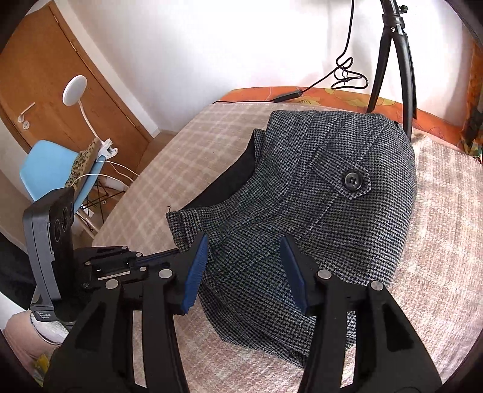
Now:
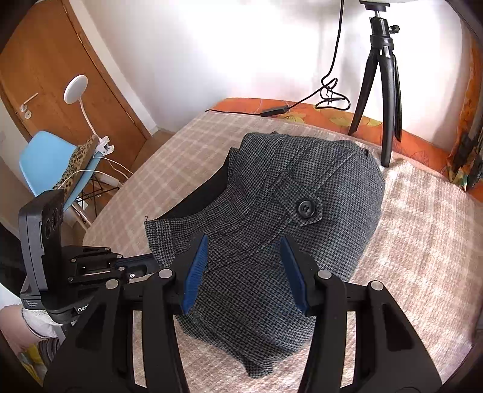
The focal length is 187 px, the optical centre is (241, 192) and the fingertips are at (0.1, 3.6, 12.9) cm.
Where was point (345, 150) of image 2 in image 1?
[378, 121]
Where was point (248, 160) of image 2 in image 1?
[279, 138]
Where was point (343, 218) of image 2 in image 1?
[392, 186]
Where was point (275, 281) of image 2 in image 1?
[335, 263]
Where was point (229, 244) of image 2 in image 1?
[272, 230]
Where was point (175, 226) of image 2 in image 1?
[204, 216]
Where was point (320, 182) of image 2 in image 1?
[362, 152]
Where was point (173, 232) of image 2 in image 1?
[202, 223]
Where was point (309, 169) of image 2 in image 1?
[349, 141]
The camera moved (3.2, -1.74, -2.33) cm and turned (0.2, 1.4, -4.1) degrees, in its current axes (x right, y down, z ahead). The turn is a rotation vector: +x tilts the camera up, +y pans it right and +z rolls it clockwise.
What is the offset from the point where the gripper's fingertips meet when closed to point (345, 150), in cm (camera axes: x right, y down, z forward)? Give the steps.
In image 1: (378, 121)
Lens distortion: too large to triangulate
Estimated depth ≈ 16.4 cm
Right of the camera ≈ 10.5 cm
Down from the camera ≈ -4.3 cm
From the fingertips = (right, down, depth) − fingertips = (10.5, -4.3, 16.4) − (0.1, 3.6, 12.9) = (10.4, -7.9, 3.5) cm
Between the fingers? no
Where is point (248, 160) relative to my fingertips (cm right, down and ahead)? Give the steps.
In image 1: (279, 138)
Lens distortion: small
Without the rotation = (279, 138) rotated by (-0.2, -1.4, 4.1) degrees = (278, 142)
Shift in x = 278 − 248 = 30 px
Pixels from centre = 278 − 241 = 37 px
Depth = (focal length × move right − pixels from centre × move ahead) ÷ shift = (187 × 3.2 − 37 × (-2.33)) ÷ 30 = (598.4 − (-86.21)) ÷ 30 = 684.61 ÷ 30 = 22.8 cm
Right of the camera = (x − centre x) × depth ÷ focal length = (248 − 241) × 22.8 ÷ 187 = 0.9 cm
Down from the camera = (y − centre y) × depth ÷ focal length = (160 − 192) × 22.8 ÷ 187 = -3.9 cm
From the fingertips = (right, down, depth) − fingertips = (0.9, -3.9, 22.8) − (0.1, 3.6, 12.9) = (0.8, -7.5, 9.9) cm
Between the fingers? no
